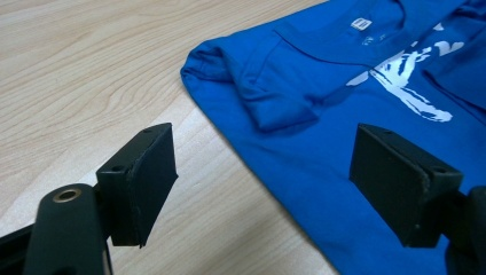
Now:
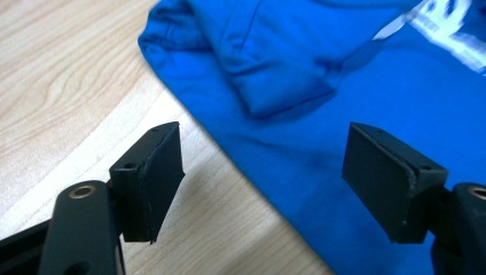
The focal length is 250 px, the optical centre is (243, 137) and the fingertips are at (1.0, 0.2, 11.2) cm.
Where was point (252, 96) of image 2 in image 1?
[260, 115]
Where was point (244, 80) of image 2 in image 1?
[255, 105]
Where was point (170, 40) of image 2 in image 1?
[202, 73]
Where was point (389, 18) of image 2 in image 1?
[357, 72]
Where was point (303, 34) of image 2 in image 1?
[297, 78]
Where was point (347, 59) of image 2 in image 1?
[328, 97]
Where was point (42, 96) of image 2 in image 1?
[104, 103]
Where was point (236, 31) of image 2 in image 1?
[252, 71]
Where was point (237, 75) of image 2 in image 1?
[250, 100]
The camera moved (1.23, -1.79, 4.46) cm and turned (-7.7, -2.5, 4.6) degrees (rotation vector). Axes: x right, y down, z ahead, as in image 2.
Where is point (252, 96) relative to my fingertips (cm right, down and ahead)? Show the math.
In image 1: (260, 115)
Lens distortion: small
Without the rotation = (260, 115) rotated by (7.7, 2.5, -4.6) degrees = (268, 79)
Disparity in y = 79 - 96 = -17 px
Pixels from centre = 79 - 137 = -58 px
Depth = (focal length * move down - pixels from centre * move ahead) / disparity = (250 * (-1.79) - (-58) * 4.46) / (-17) = (-447.5 - (-258.68)) / (-17) = -188.82 / (-17) = 11.1 cm
Right of the camera = (x - centre x) * depth / focal length = (252 - 243) * 11.1 / 250 = 0.4 cm
Down from the camera = (y - centre y) * depth / focal length = (96 - 137) * 11.1 / 250 = -1.8 cm
Offset = (right, down, depth) - fingertips = (0.4, -1.8, 11.1) - (1.0, 0.2, 11.2) = (-0.6, -2.0, -0.1) cm
If I closed now, would that point be between the fingertips? no
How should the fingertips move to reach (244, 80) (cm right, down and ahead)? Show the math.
In image 1: (255, 105)
Lens distortion: small
Without the rotation = (255, 105) rotated by (7.7, 2.5, -4.6) degrees = (262, 69)
Disparity in x = 262 - 244 = 18 px
Pixels from centre = 262 - 243 = 19 px
Depth = (focal length * move right - pixels from centre * move ahead) / disparity = (250 * 1.23 - 19 * 4.46) / 18 = (307.5 - 84.74) / 18 = 222.76 / 18 = 12.4 cm
Right of the camera = (x - centre x) * depth / focal length = (244 - 243) * 12.4 / 250 = 0.0 cm
Down from the camera = (y - centre y) * depth / focal length = (80 - 137) * 12.4 / 250 = -2.8 cm
Offset = (right, down, depth) - fingertips = (0.0, -2.8, 12.4) - (1.0, 0.2, 11.2) = (-1.0, -3.0, 1.2) cm
If I closed now, would that point be between the fingertips? no
